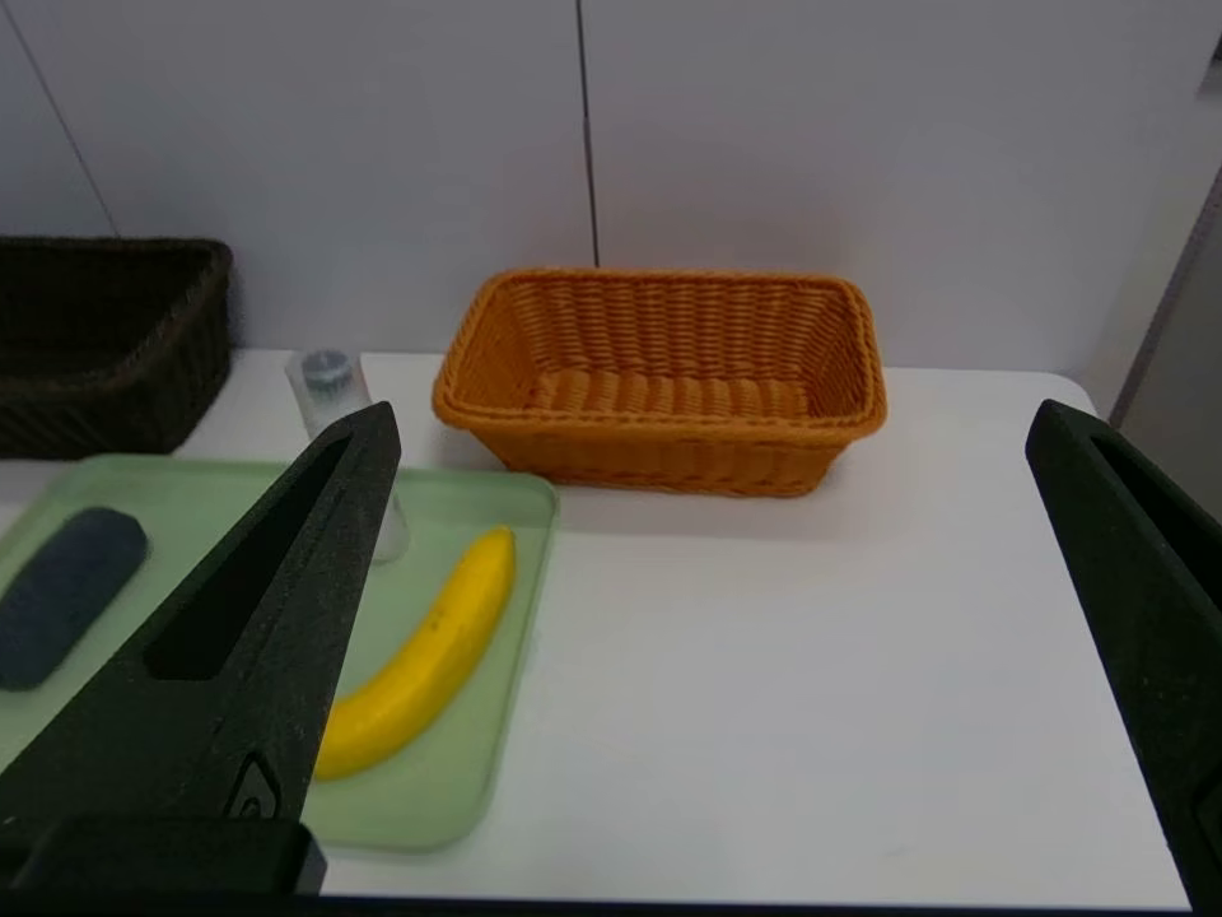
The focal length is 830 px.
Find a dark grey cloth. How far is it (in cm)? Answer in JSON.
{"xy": [69, 581], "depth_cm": 48.7}
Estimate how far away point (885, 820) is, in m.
0.402
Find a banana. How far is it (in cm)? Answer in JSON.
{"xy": [381, 717], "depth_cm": 41.6}
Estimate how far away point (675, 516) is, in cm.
55.8
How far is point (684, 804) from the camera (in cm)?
41.1
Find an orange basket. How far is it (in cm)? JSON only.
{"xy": [663, 380], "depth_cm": 67.4}
